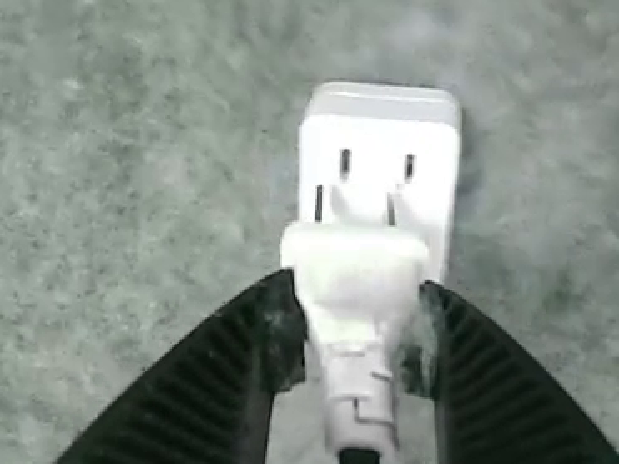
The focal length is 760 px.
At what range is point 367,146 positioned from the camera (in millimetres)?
137

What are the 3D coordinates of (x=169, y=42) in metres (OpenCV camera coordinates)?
(-0.029, -0.039, 0.158)

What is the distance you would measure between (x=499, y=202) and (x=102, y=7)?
96mm

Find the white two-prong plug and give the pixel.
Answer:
(351, 261)

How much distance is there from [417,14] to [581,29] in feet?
0.112

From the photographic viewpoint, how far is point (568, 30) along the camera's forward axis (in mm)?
150

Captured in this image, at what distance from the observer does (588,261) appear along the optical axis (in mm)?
178

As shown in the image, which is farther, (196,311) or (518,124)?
(196,311)

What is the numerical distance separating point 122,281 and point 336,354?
8.6cm

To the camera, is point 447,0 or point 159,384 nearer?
point 159,384

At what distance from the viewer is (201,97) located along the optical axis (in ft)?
0.537

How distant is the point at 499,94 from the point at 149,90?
7.5cm

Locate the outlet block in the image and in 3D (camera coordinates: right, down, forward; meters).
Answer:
[381, 136], at (0.013, -0.017, 0.136)

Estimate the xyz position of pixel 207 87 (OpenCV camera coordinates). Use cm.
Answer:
(-2.2, -3.1, 16.2)

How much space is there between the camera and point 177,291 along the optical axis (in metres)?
0.190

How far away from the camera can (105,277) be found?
189mm

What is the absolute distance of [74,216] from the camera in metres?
0.181

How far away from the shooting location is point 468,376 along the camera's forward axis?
4.19 inches

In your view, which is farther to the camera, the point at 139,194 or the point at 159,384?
the point at 139,194
